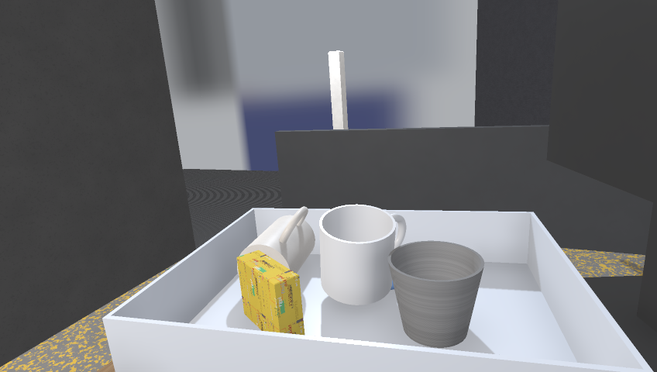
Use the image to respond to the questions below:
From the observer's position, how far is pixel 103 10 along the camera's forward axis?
0.654 meters

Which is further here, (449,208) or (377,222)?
(449,208)

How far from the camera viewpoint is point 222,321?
17.48 inches

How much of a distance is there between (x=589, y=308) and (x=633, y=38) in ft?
0.962

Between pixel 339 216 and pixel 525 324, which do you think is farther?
pixel 339 216

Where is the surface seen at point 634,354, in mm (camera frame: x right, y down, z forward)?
(195, 107, 249)

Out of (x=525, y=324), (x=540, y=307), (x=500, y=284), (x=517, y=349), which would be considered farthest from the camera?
(x=500, y=284)

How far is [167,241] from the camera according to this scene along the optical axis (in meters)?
0.802

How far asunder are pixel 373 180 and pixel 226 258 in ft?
1.321

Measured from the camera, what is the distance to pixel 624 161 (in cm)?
43.6

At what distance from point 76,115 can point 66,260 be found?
0.751 ft

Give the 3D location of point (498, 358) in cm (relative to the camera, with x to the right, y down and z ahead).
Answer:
(11.0, 11.2, 25.4)

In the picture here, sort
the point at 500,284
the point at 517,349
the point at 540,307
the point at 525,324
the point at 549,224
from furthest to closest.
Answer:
the point at 549,224
the point at 500,284
the point at 540,307
the point at 525,324
the point at 517,349

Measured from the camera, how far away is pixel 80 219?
631 millimetres

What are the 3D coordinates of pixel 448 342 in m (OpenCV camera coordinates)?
(0.115, 0.149, 0.373)

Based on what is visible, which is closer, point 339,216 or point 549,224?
point 339,216

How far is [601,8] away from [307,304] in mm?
493

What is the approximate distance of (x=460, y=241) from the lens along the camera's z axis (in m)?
0.541

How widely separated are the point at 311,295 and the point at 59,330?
1.385 feet

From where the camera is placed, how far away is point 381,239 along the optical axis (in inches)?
16.12

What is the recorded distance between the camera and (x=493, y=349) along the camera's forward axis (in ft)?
1.209

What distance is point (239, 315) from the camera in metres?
0.452

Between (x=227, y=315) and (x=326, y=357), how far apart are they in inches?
8.13
